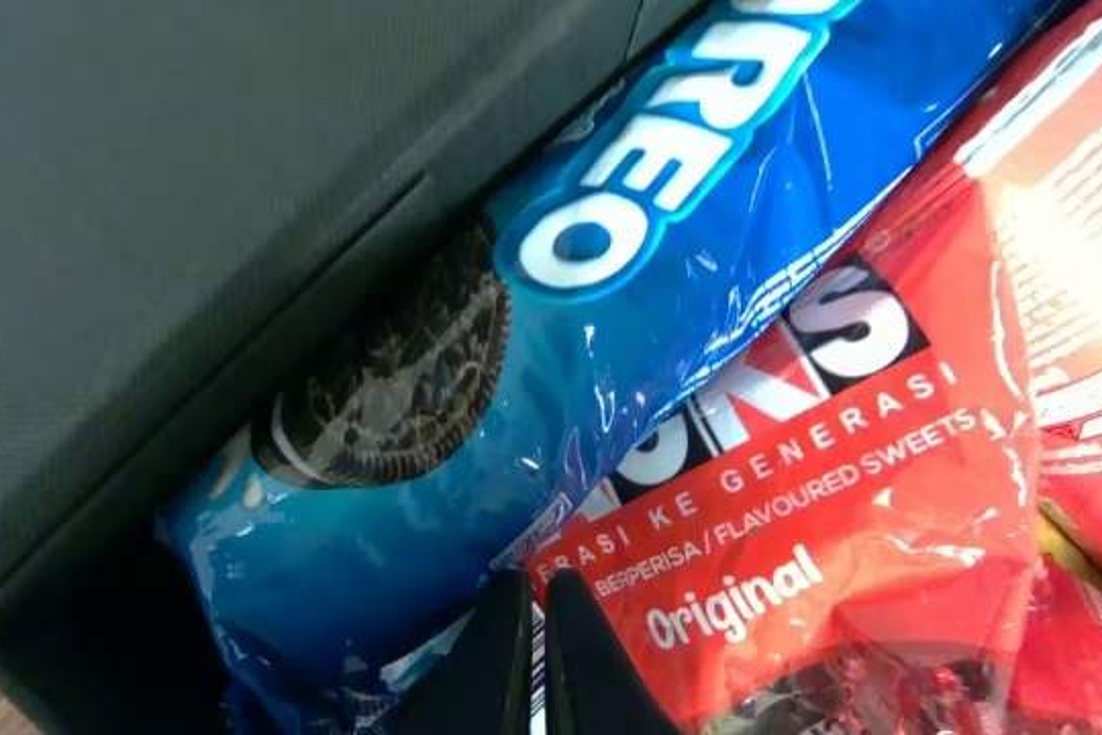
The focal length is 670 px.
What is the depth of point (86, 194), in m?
0.090
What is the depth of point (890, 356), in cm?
9.4
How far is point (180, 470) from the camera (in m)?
0.081
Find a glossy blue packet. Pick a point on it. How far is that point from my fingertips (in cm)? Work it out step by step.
Where the fingertips would meet: pixel (526, 603), depth: about 9.5 cm
Glossy blue packet: pixel (417, 460), depth: about 7.8 cm
Ahead = object depth - fingertip depth = 7.8 - 9.5 = -1.7 cm
Right of the fingertips: about -1.3 cm
Down from the fingertips: about -2.3 cm
Total distance = sqrt(ahead^2 + right^2 + down^2) = sqrt((-1.7)^2 + (-1.3)^2 + (-2.3)^2) = 3.1 cm
